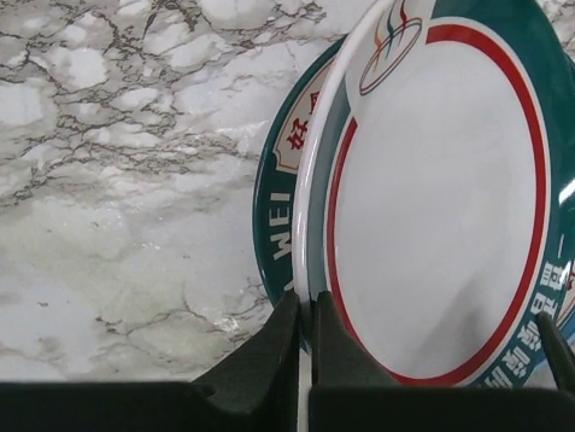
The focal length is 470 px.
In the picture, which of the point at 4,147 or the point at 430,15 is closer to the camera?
the point at 430,15

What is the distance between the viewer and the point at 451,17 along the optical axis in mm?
176

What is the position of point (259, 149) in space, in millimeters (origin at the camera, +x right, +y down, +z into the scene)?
(-16, -39, 281)

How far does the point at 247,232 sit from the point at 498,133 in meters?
0.150

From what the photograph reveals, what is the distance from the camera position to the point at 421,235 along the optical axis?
194 millimetres

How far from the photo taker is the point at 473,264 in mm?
218

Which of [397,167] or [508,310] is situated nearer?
[397,167]

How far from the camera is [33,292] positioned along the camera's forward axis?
0.954 feet

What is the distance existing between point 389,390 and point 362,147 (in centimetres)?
13.8

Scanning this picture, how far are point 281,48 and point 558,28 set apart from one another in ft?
0.542

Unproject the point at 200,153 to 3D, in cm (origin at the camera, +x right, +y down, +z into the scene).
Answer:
(-5.0, -3.6, 28.1)

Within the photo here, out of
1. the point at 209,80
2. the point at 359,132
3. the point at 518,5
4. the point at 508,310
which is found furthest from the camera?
the point at 209,80

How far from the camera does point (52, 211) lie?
0.935ft

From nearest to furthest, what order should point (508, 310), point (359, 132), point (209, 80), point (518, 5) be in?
point (359, 132), point (518, 5), point (508, 310), point (209, 80)

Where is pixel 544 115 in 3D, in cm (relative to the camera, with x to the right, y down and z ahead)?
(12.6, -4.9, 22.2)

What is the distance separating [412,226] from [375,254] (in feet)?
0.076

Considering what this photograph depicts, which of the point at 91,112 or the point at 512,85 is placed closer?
the point at 512,85

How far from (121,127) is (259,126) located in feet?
0.257

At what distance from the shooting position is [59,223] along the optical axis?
0.938ft

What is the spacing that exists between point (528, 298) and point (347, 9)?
18.8 centimetres

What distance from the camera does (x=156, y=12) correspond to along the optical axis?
10.71 inches

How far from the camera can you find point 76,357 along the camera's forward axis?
296 millimetres

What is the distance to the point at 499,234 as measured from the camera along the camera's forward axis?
0.739 ft
